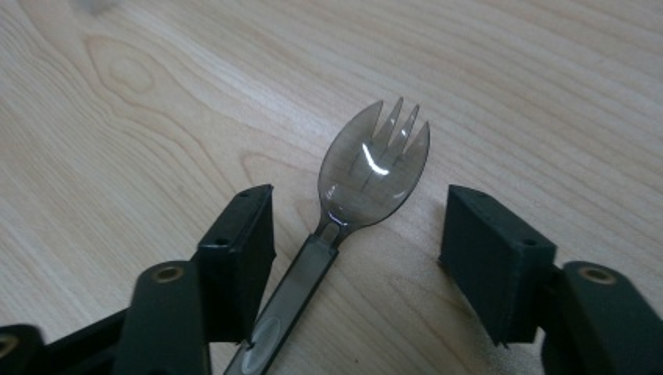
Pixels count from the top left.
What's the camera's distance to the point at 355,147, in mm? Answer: roughly 117 mm
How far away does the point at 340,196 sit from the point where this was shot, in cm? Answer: roughly 11.2 cm
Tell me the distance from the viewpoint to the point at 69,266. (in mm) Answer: roughly 125 mm
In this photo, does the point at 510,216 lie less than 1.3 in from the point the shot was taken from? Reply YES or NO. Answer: NO
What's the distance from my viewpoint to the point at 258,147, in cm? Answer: roughly 12.8 cm
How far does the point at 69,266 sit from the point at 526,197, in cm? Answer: roughly 16.4 cm
